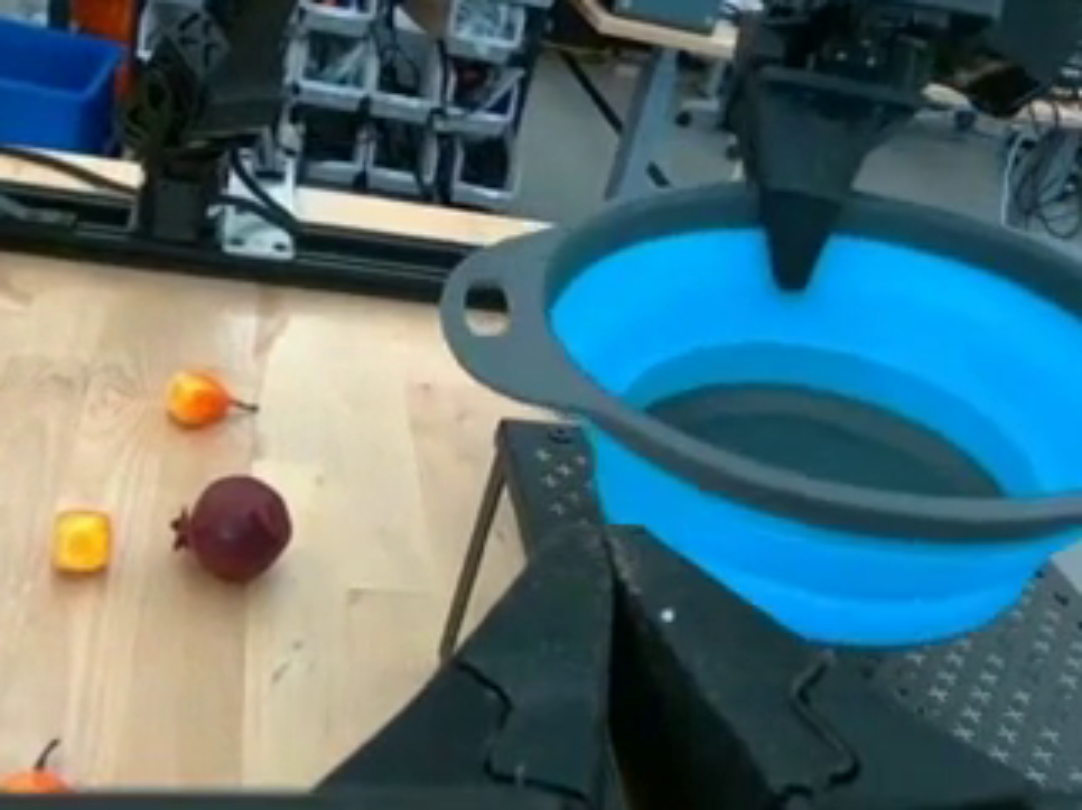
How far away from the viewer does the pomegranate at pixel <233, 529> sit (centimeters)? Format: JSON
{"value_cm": 50.1}

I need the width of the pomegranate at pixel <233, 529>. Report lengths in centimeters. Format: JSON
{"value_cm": 4.7}

